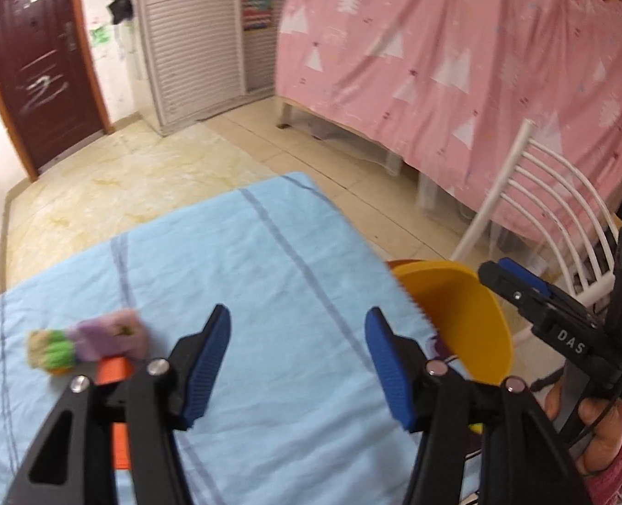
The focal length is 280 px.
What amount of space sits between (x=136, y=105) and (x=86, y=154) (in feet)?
1.986

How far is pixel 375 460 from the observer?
0.162 meters

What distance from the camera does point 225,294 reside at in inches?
9.50

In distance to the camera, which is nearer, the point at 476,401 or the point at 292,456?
the point at 476,401

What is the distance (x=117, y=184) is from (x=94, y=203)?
19.6cm

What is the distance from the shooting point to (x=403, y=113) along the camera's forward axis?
3.917ft

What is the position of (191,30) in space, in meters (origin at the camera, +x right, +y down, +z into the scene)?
(-0.785, -1.495, 1.341)

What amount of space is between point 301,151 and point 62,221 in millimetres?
1595

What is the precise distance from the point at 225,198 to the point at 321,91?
1.422 metres

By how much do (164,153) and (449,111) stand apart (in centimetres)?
170.3

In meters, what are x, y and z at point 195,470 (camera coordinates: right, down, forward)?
(-0.081, 0.159, 0.146)

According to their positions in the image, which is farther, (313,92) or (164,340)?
(313,92)

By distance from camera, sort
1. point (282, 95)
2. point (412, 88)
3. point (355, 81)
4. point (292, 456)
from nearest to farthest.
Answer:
1. point (292, 456)
2. point (412, 88)
3. point (355, 81)
4. point (282, 95)

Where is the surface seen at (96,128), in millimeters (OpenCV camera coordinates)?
(-1824, -1057, 1728)

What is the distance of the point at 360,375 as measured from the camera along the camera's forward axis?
0.205m

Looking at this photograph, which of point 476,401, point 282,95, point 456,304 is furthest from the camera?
point 282,95

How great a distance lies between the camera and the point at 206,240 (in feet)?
0.906

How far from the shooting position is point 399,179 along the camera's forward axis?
157.5cm

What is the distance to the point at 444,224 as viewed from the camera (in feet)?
4.528

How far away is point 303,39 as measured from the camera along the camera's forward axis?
50.58 inches

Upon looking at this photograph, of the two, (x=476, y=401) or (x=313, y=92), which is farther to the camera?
(x=313, y=92)

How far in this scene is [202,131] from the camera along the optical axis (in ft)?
5.935

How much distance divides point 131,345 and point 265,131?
188.9cm
